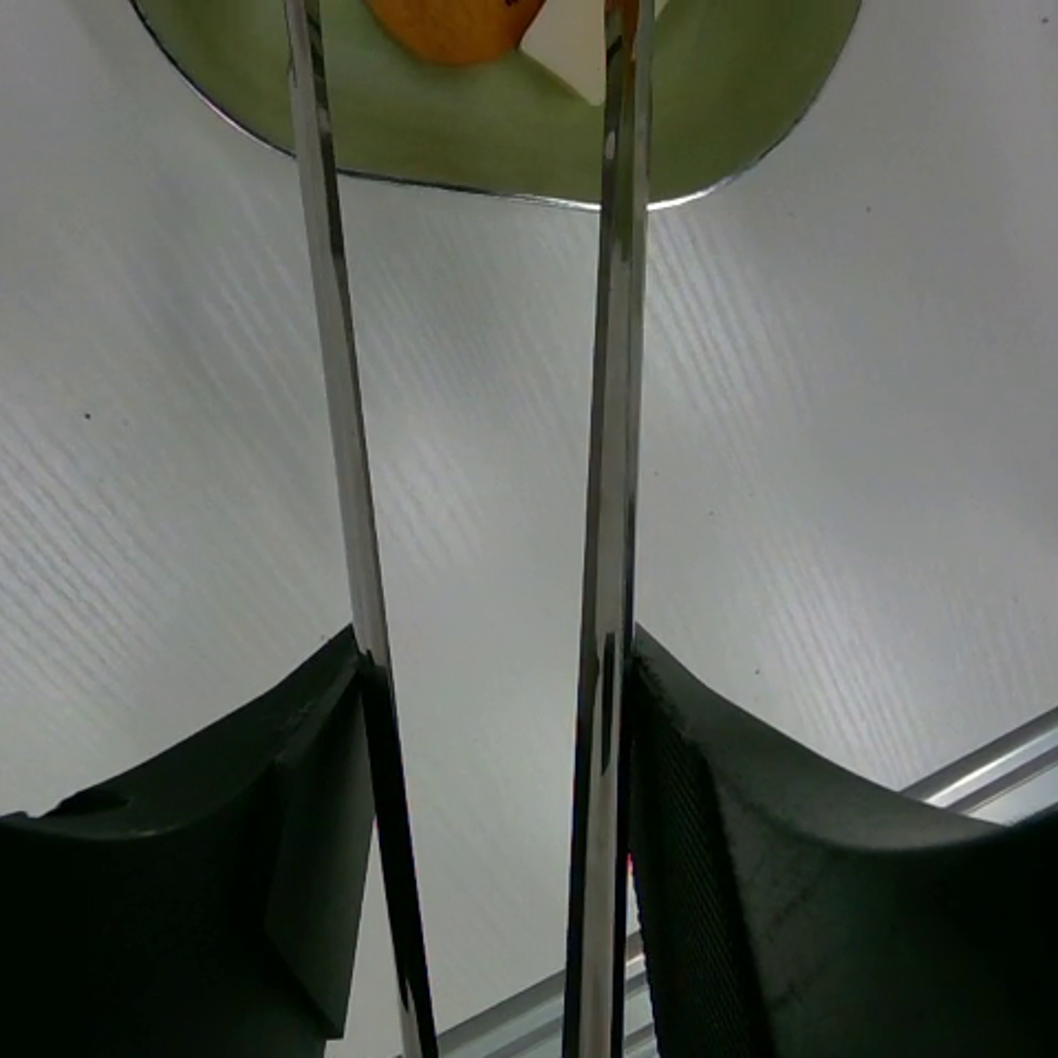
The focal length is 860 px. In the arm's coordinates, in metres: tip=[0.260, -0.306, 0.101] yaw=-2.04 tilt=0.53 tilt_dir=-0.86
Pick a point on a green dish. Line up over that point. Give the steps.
Green dish: pixel (743, 67)
Spot straight below the gripper: (425, 486)
Offset right in the image ≈ 0.067 m
Offset up in the image ≈ 0.097 m
Image right, in the arm's axes = (cos(yaw), sin(yaw)) = (cos(-2.04), sin(-2.04)) = (-0.452, -0.892)
Image up, in the arm's axes = (-sin(yaw), cos(yaw)) = (0.892, -0.452)
Move = offset right * image right + offset up * image up = 0.067 * (-0.452, -0.892) + 0.097 * (0.892, -0.452) = (0.056, -0.104) m
Target = tip + move = (0.260, -0.306) + (0.056, -0.104) = (0.316, -0.410) m
Distance to move = sqrt(0.056^2 + (-0.104)^2) = 0.118 m
Already lined up (within 0.02 m)? 0.118 >= 0.02, so no
